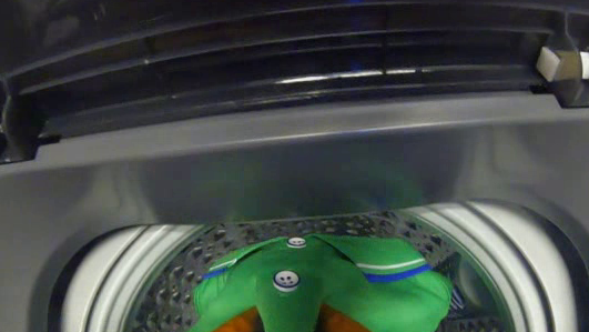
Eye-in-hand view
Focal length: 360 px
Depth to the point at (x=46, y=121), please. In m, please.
Approx. 0.122 m
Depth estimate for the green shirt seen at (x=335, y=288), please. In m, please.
Approx. 0.137 m
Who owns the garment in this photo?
The photo doesn't show who owns it, so I can't tell.
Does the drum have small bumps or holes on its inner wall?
Yes, the metal wall of the drum has a pattern of them.
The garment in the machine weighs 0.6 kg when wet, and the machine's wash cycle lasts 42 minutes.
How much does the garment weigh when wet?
0.6 kg.
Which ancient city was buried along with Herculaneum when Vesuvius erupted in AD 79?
Pompeii was buried in that eruption.
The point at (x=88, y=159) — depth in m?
Approx. 0.115 m
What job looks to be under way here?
Loading or unloading laundry.
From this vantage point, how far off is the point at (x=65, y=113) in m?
Approx. 0.123 m
